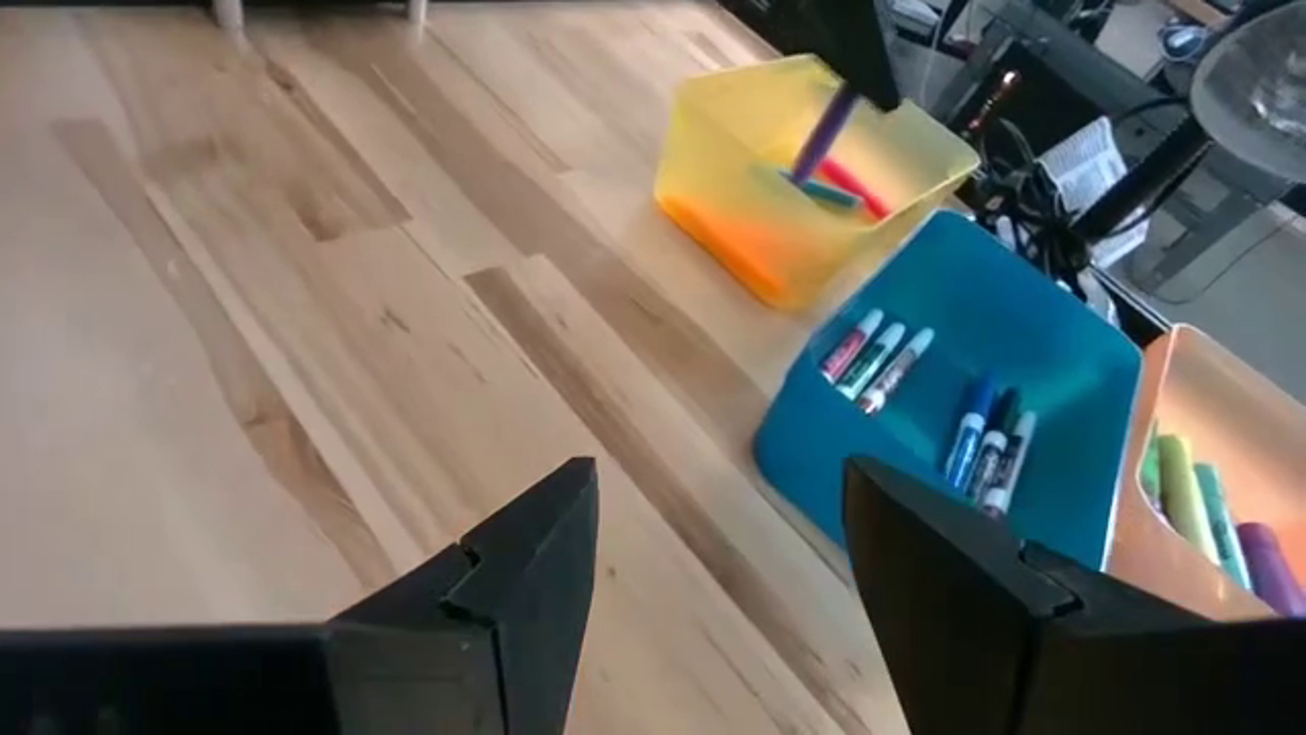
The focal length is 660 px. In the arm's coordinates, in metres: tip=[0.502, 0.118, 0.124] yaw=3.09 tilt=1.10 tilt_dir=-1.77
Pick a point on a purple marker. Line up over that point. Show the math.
Purple marker: pixel (1262, 542)
Where the gripper would land: (581, 693)
Error right in the image ≈ 0.353 m
Error up in the image ≈ 0.100 m
Image right, in the arm's axes = (cos(yaw), sin(yaw)) = (cos(3.09), sin(3.09)) = (-0.999, 0.052)
Image up, in the arm's axes = (-sin(yaw), cos(yaw)) = (-0.052, -0.999)
Move = error right * image right + error up * image up = 0.353 * (-0.999, 0.052) + 0.100 * (-0.052, -0.999) = (-0.358, -0.082) m
Target = tip + move = (0.502, 0.118) + (-0.358, -0.082) = (0.144, 0.036) m
Distance to move = sqrt((-0.358)^2 + (-0.082)^2) = 0.367 m
Lined up already (within 0.02 m)? 0.367 >= 0.02, so no
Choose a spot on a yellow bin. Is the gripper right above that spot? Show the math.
Yellow bin: pixel (782, 237)
Where the gripper would land: (581, 693)
Error right in the image ≈ 0.075 m
Error up in the image ≈ 0.206 m
Image right, in the arm's axes = (cos(yaw), sin(yaw)) = (cos(3.09), sin(3.09)) = (-0.999, 0.052)
Image up, in the arm's axes = (-sin(yaw), cos(yaw)) = (-0.052, -0.999)
Move = error right * image right + error up * image up = 0.075 * (-0.999, 0.052) + 0.206 * (-0.052, -0.999) = (-0.086, -0.202) m
Target = tip + move = (0.502, 0.118) + (-0.086, -0.202) = (0.416, -0.084) m
Distance to move = sqrt((-0.086)^2 + (-0.202)^2) = 0.220 m
Lined up (within 0.02 m)? 0.220 >= 0.02, so no
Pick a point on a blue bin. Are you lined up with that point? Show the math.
Blue bin: pixel (1017, 329)
Where the gripper would land: (581, 693)
Error right in the image ≈ 0.220 m
Error up in the image ≈ 0.197 m
Image right, in the arm's axes = (cos(yaw), sin(yaw)) = (cos(3.09), sin(3.09)) = (-0.999, 0.052)
Image up, in the arm's axes = (-sin(yaw), cos(yaw)) = (-0.052, -0.999)
Move = error right * image right + error up * image up = 0.220 * (-0.999, 0.052) + 0.197 * (-0.052, -0.999) = (-0.230, -0.185) m
Target = tip + move = (0.502, 0.118) + (-0.230, -0.185) = (0.272, -0.067) m
Distance to move = sqrt((-0.230)^2 + (-0.185)^2) = 0.295 m
Lined up (within 0.02 m)? 0.295 >= 0.02, so no
